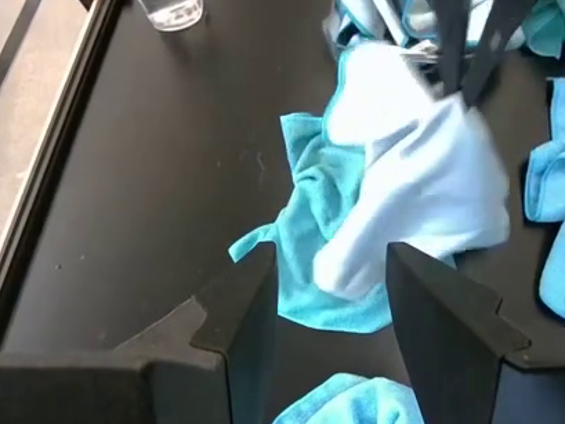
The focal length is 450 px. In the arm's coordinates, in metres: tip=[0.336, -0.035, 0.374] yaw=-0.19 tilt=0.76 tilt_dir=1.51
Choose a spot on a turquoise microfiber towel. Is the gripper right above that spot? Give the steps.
Turquoise microfiber towel: pixel (326, 165)
Where the gripper would land: (347, 345)
Error right in the image ≈ -0.015 m
Error up in the image ≈ 0.188 m
Image right, in the arm's axes = (cos(yaw), sin(yaw)) = (cos(-0.19), sin(-0.19)) = (0.982, -0.189)
Image up, in the arm's axes = (-sin(yaw), cos(yaw)) = (0.189, 0.982)
Move = error right * image right + error up * image up = -0.015 * (0.982, -0.189) + 0.188 * (0.189, 0.982) = (0.021, 0.187) m
Goal = tip + move = (0.336, -0.035) + (0.021, 0.187) = (0.357, 0.152) m
Distance to move = sqrt(0.021^2 + 0.187^2) = 0.188 m
Lined up (within 0.02 m)? 0.188 >= 0.02, so no
